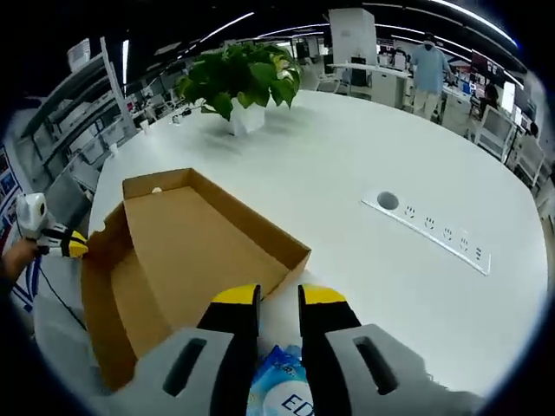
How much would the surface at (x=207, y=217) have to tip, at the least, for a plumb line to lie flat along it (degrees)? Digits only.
60

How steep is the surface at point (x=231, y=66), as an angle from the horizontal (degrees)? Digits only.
80

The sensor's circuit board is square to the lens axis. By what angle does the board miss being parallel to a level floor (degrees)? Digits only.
42

